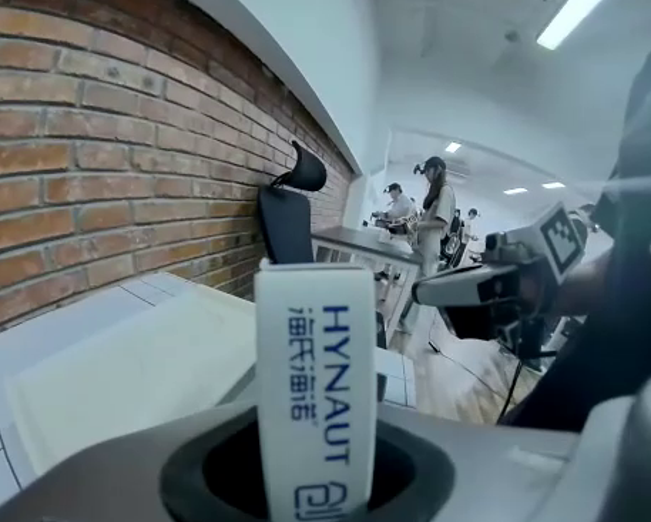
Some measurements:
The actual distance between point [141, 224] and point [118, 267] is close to 4.4 in.
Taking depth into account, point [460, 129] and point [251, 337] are 120.6 in apart.
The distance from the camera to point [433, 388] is 49.1 in.
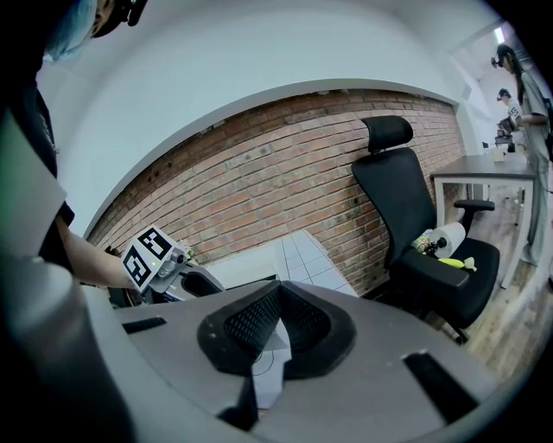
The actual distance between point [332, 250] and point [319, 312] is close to 28.5 in.
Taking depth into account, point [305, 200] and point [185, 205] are 26.5 in apart.
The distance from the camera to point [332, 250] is 27.9 in.
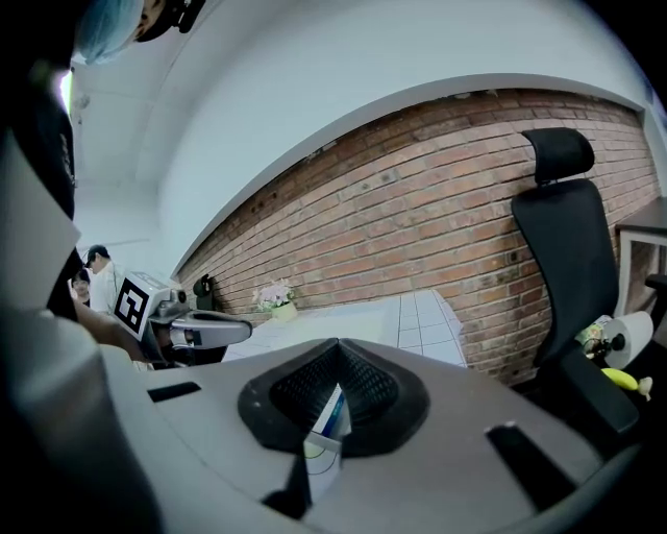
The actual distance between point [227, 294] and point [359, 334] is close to 51.9 in.
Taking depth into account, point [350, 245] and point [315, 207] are 9.5 in apart.
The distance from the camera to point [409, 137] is 18.5 in.
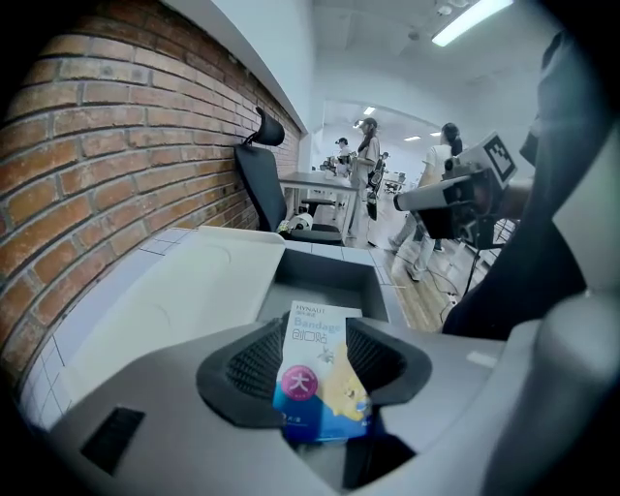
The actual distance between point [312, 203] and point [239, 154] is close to 27.5 in.
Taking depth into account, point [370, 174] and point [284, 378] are 78.4 in apart.
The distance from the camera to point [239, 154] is 20.3 in.
